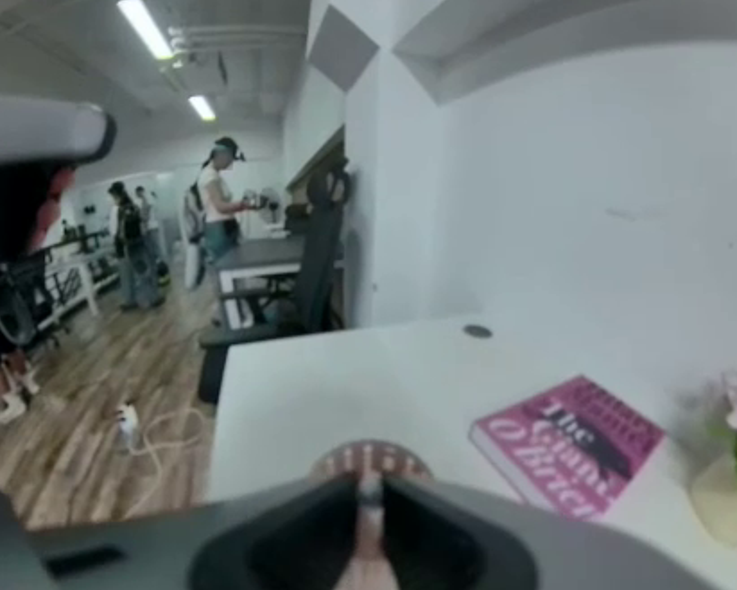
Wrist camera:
(1) Farther one, point <183, 296> or point <601, 318>?
A. point <183, 296>
B. point <601, 318>
Solution: A.
(2) Which of point <151, 269> or point <546, 169> is the shorter distance from the camera?
A. point <151, 269>
B. point <546, 169>
Solution: B.
(3) Along the viewing direction, how far away is point <126, 269>?
A. 2.9 m
B. 4.7 m
Solution: A.
(4) Calculate the distance from point <601, 318> to point <183, 296>.
A. 4.2 m
B. 7.5 m
C. 13.5 m
Solution: A.
